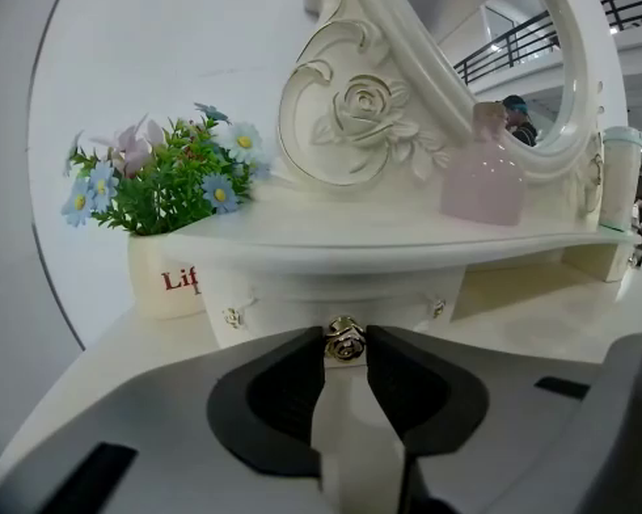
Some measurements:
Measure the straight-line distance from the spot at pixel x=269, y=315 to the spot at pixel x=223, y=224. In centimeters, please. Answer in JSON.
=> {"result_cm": 6}
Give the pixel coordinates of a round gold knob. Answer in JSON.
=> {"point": [346, 342]}
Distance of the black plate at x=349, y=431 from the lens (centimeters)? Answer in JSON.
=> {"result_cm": null}
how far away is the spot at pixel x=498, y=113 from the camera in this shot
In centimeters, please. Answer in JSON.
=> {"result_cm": 10}
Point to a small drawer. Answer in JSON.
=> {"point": [304, 295]}
